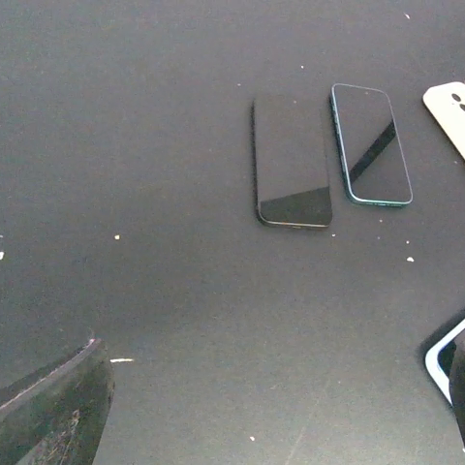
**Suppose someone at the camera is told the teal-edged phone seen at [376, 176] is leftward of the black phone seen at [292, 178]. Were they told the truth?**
no

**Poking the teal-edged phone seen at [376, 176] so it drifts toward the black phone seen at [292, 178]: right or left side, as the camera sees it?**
right

